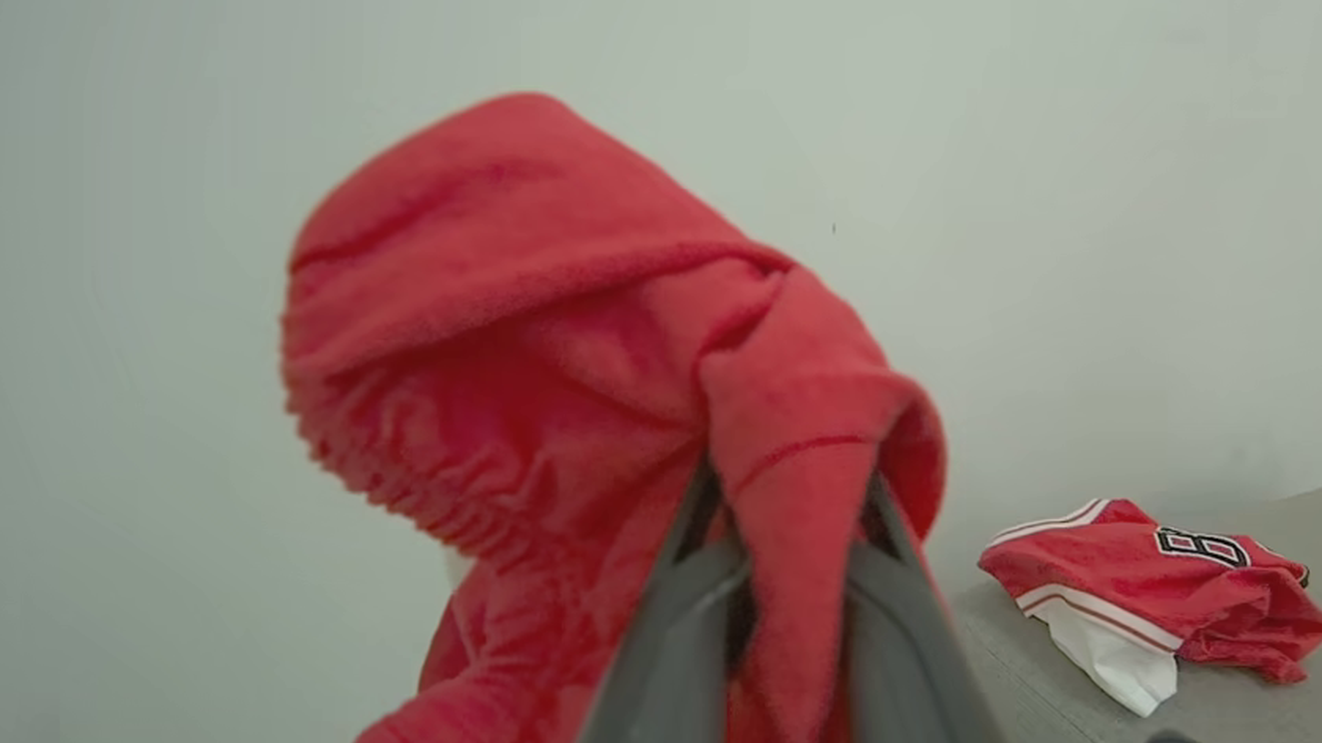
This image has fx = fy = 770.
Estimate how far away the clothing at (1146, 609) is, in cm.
55.4
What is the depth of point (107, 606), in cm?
52.1
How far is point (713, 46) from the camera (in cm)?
59.1
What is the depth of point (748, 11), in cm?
59.4
